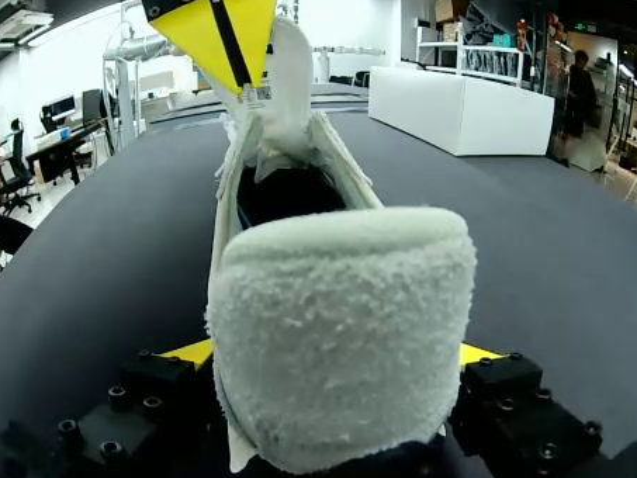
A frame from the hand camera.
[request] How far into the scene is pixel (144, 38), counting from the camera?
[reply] 1225 millimetres
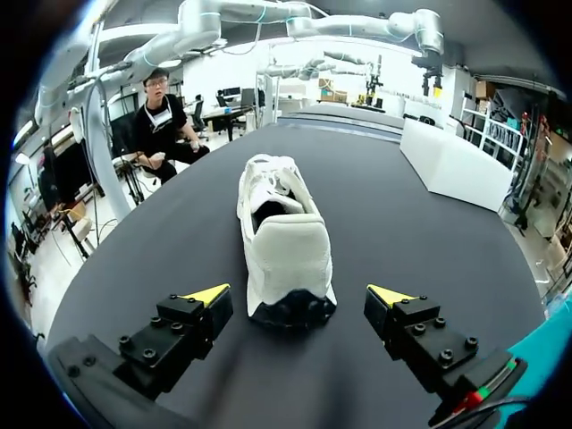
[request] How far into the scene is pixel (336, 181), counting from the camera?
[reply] 401 millimetres
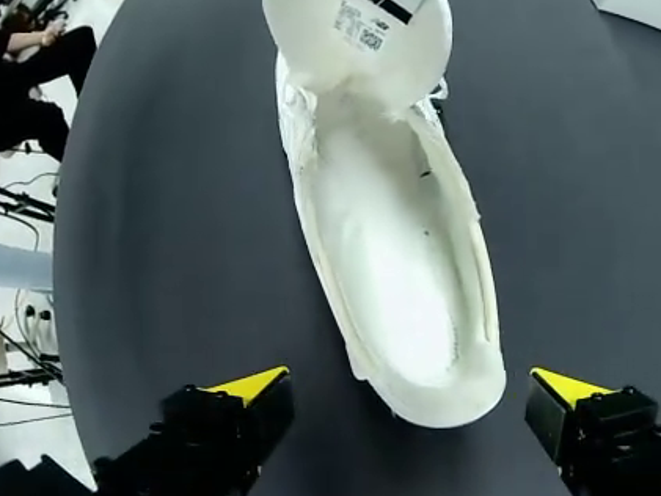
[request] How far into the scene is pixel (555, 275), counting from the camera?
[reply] 199 millimetres
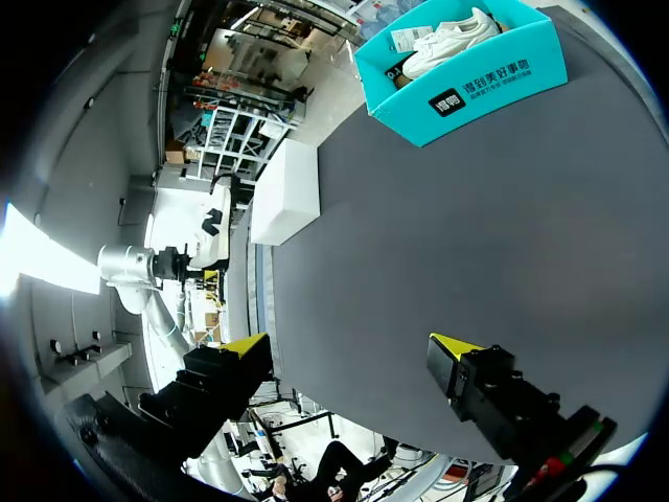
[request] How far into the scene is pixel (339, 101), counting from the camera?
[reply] 2203 millimetres
